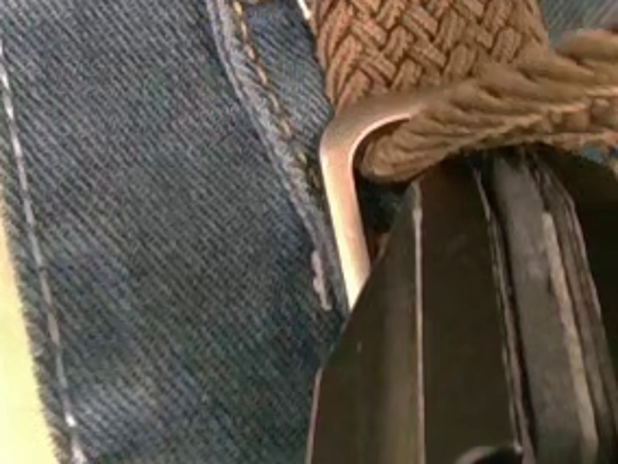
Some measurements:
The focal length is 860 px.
Point column 553, row 166 or point column 310, row 140: which one is nearer the camera?
Measured from the camera, the closer of point column 553, row 166 and point column 310, row 140 is point column 553, row 166.
How far off is the silver buckle @ column 340, row 179 from whoever took this picture?
The camera sees the silver buckle @ column 340, row 179 at a depth of 0.095 m.
Please verify whether the lens is less than 0.059 m from point column 179, row 79.
no
How far do you reckon point column 83, row 147 is from point column 310, row 140?
The straight-line distance between point column 83, row 147 and point column 310, row 140 is 0.027 m.
How far is point column 83, row 147 from me, looking through this camera?
The z-distance from the camera to point column 83, row 147 is 0.107 m.
Let me know the depth of point column 342, row 157.
The scene depth at point column 342, row 157 is 0.096 m.
how far apart point column 179, row 79 and the silver buckle @ column 340, row 179
Straight-line distance, point column 179, row 79 to the silver buckle @ column 340, row 179: 0.028 m.
Depth estimate for point column 281, row 105, please.
From the viewpoint of this photo, point column 281, row 105 is 0.107 m away.
